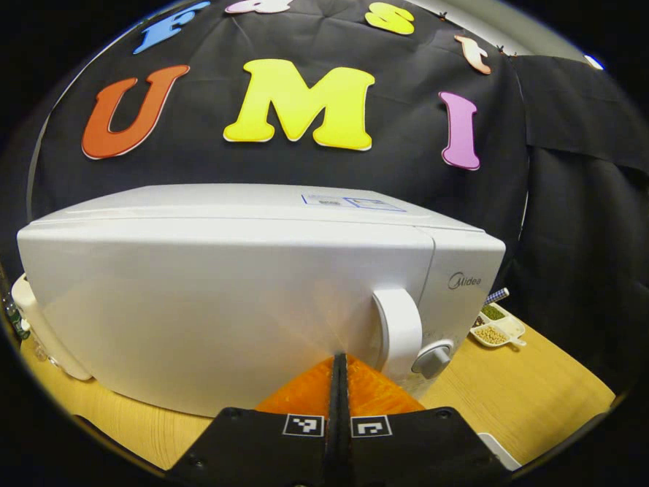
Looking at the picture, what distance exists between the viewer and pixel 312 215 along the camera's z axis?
0.133m

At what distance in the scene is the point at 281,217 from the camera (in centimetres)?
12.2

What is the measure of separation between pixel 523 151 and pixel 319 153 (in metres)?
0.796

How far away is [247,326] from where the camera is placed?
0.112m

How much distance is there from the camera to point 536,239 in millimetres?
591

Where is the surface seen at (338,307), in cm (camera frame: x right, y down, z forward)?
(0.7, 3.8, 11.7)

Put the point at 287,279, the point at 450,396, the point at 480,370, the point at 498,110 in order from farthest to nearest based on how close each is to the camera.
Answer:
the point at 498,110 → the point at 480,370 → the point at 450,396 → the point at 287,279

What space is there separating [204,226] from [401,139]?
575 mm

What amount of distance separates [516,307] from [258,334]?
1.016m

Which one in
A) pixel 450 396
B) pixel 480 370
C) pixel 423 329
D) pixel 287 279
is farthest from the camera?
pixel 480 370

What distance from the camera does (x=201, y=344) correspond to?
0.112 meters

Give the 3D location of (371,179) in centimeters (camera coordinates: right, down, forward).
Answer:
(11.0, -17.7, 53.6)

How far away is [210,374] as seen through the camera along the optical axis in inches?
4.78

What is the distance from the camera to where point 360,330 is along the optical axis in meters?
0.125

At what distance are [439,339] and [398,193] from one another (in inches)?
18.94

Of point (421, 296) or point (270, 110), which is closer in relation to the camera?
point (421, 296)

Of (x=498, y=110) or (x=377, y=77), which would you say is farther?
(x=498, y=110)

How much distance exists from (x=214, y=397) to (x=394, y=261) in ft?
0.588

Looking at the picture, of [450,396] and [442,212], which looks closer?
[450,396]

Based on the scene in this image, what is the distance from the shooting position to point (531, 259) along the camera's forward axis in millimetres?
618

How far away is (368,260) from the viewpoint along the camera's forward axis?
111mm

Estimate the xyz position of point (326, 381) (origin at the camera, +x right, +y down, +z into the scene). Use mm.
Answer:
(-1, 80, 100)

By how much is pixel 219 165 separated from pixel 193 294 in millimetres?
434
